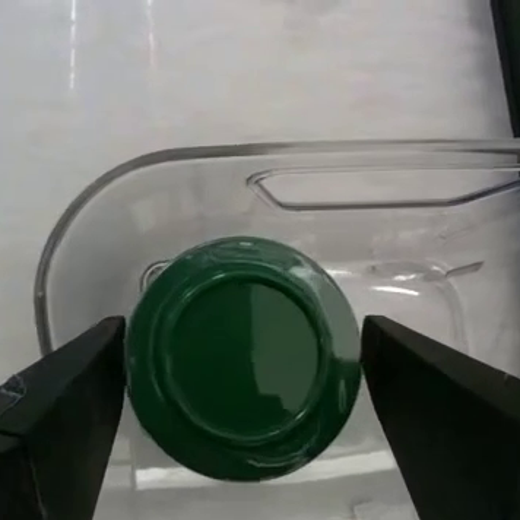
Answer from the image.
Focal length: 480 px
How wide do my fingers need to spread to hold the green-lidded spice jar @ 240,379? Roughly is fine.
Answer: 0.04 meters.
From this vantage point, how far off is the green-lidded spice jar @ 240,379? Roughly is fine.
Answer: 0.09 meters.
